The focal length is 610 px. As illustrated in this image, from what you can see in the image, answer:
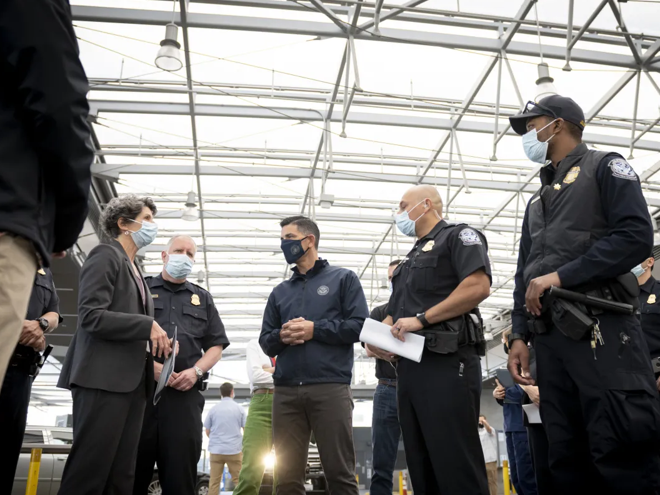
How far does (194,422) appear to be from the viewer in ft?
11.0

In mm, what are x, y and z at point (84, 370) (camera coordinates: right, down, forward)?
(-1121, 560, 2785)

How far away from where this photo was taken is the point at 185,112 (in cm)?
1090

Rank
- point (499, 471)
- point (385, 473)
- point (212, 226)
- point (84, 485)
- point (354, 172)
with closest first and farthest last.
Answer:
point (84, 485) < point (385, 473) < point (354, 172) < point (212, 226) < point (499, 471)

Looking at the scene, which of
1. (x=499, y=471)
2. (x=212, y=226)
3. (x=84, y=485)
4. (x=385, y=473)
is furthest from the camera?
(x=499, y=471)

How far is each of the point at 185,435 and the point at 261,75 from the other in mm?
8074

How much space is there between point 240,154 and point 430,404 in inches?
409

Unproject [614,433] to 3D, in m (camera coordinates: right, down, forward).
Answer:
(0.97, 0.63, 2.07)

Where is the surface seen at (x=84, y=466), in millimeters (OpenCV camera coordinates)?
(-1035, 924, 2569)

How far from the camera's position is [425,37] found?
9145 mm

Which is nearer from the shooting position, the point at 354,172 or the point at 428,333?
the point at 428,333

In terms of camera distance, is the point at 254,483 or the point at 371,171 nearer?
the point at 254,483

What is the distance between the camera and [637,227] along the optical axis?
2.31m

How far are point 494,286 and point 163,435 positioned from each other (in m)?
17.2

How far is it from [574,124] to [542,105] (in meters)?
0.16

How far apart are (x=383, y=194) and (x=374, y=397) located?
31.6 ft

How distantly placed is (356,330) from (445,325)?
709 mm

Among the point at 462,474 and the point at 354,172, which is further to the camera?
the point at 354,172

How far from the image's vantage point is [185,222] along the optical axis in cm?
1570

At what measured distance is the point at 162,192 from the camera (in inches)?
548

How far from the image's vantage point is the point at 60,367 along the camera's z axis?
2329 centimetres

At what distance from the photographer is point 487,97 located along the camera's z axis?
10876 mm

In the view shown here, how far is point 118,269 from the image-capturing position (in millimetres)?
3098
